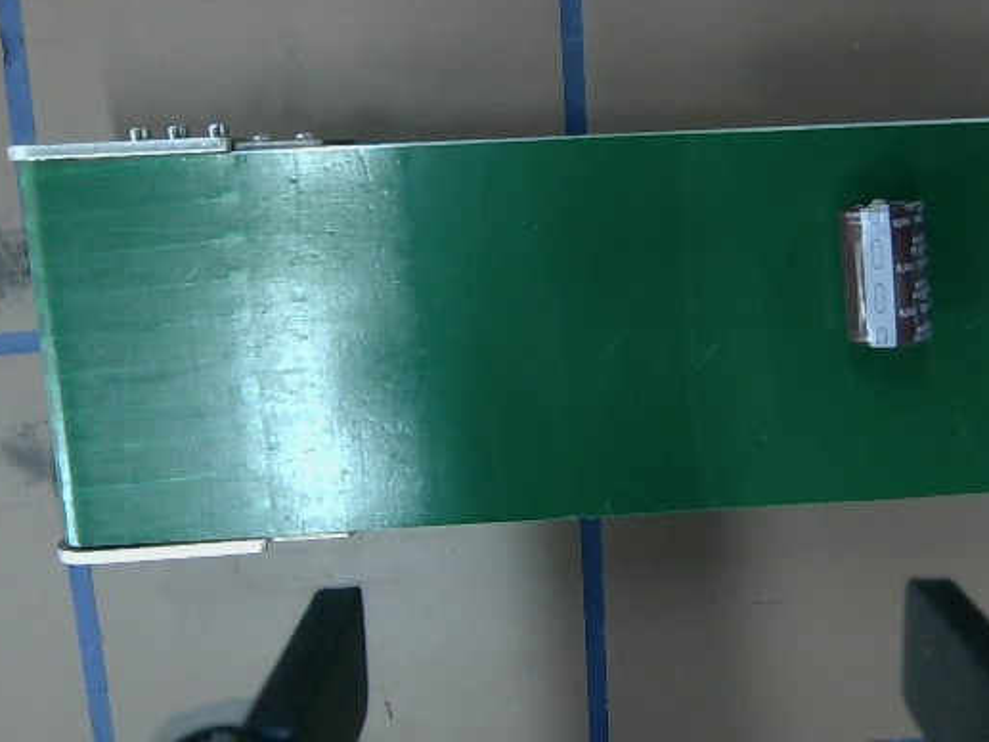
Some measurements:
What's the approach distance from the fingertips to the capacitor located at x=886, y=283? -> Approximately 17.8 centimeters
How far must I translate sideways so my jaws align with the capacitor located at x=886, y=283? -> 11.1 centimeters to the right
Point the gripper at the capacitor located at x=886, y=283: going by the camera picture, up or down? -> Up
